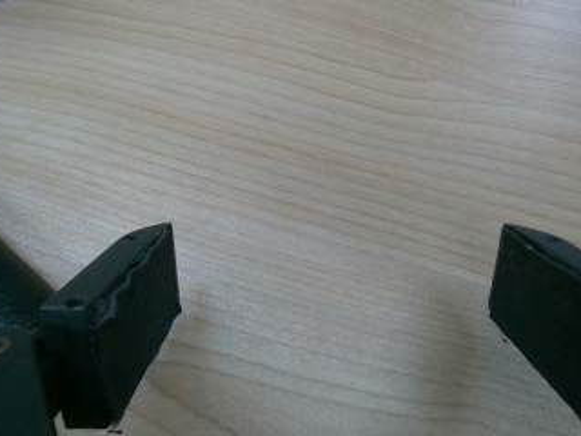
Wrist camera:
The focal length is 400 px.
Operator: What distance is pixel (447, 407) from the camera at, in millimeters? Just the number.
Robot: 97
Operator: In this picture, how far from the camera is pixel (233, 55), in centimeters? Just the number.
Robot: 15.6
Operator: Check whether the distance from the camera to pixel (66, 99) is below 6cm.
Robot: No.
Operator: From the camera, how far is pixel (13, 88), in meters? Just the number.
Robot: 0.145
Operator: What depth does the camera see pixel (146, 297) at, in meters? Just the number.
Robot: 0.075
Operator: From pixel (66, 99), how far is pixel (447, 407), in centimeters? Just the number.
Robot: 15.7
